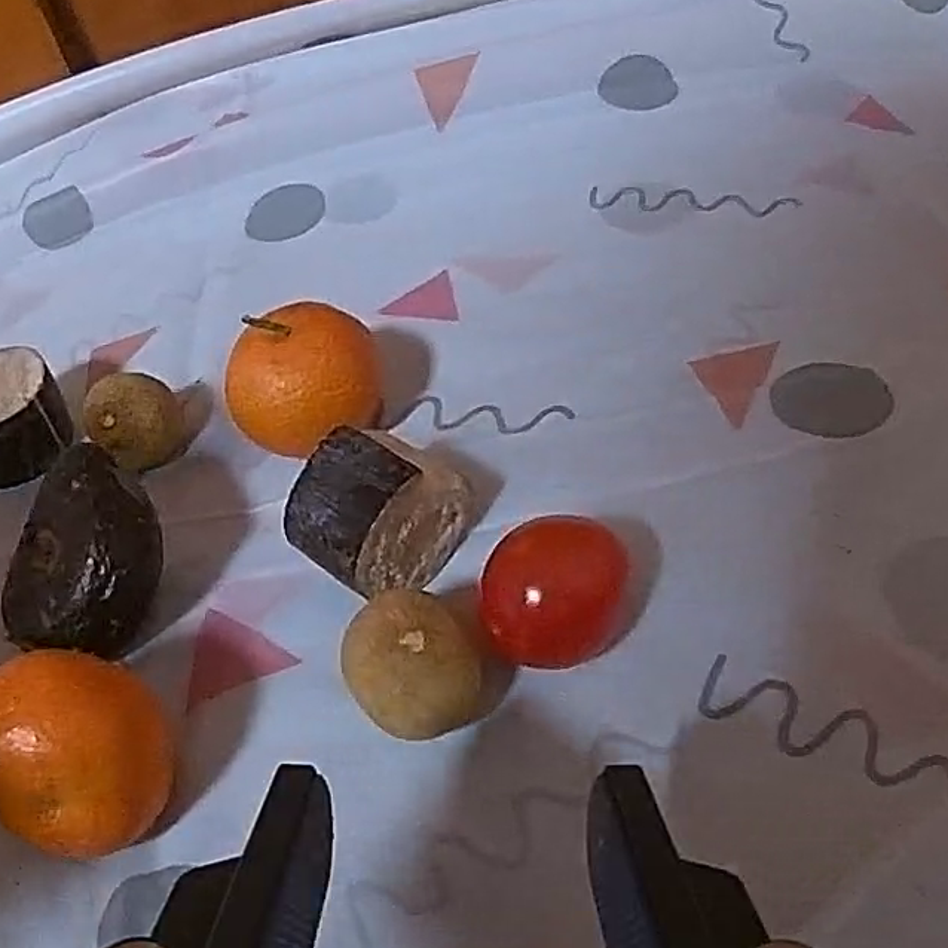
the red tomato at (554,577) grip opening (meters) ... 0.026
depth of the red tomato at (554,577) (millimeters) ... 163
